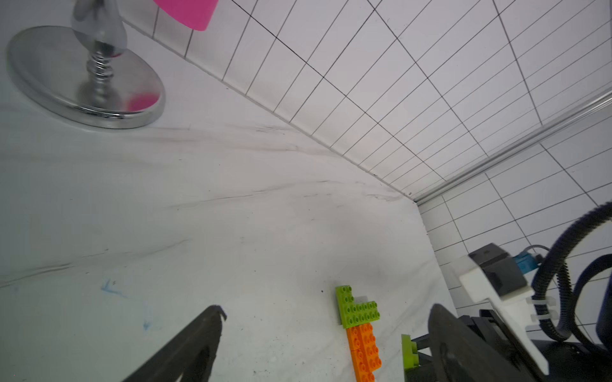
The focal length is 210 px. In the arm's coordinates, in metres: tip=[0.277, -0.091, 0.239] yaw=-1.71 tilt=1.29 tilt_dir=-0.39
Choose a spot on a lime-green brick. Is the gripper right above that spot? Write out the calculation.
Lime-green brick: at (355, 313)
Going straight down, the gripper lands at: (175, 359)
Error right in the picture ≈ 0.262 m
Error up in the picture ≈ 0.077 m
Picture right, in the arm's axes = (cos(yaw), sin(yaw)) = (cos(-1.71), sin(-1.71)) = (-0.139, -0.990)
Picture up, in the arm's axes = (-sin(yaw), cos(yaw)) = (0.990, -0.139)
Move = error right · picture right + error up · picture up = 0.262 · (-0.139, -0.990) + 0.077 · (0.990, -0.139) = (0.040, -0.270) m
New position = tip + move = (0.277, -0.091) + (0.040, -0.270) = (0.317, -0.361) m
Distance to move = √(0.040² + (-0.270)²) = 0.273 m
Lined up (within 0.02 m)? 0.273 ≥ 0.02, so no
